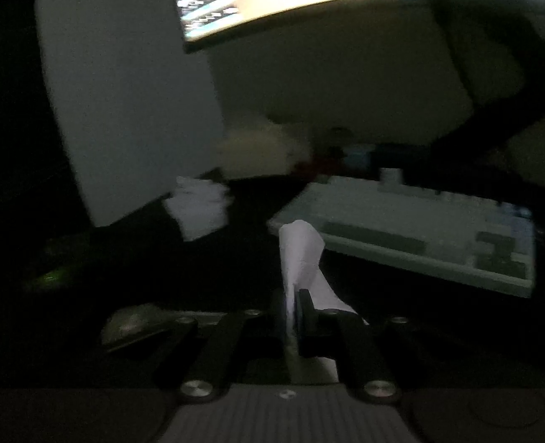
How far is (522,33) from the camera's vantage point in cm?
28.7

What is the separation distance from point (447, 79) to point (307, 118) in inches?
11.87

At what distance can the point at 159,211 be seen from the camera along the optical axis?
0.538 m

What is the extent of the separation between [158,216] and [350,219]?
0.329m

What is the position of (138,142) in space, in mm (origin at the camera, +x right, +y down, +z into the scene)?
(-513, -297, 1089)

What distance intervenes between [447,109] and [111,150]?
1.134 metres

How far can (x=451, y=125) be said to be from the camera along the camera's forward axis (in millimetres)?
445

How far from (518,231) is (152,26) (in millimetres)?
979

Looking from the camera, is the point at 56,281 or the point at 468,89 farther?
the point at 468,89

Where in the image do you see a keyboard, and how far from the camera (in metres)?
(415,228), 0.314 metres

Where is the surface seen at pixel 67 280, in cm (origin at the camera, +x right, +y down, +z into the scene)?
(-28.5, 8.1, 36.2)

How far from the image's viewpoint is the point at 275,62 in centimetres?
60.2

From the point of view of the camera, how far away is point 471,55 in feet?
1.198

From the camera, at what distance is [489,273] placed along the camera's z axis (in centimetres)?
23.8

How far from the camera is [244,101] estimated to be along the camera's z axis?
707 mm

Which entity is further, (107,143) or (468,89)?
(107,143)

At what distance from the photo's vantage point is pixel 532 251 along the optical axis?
23.6 centimetres

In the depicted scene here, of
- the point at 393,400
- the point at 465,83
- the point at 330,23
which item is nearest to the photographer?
the point at 393,400

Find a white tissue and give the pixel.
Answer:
(302, 253)
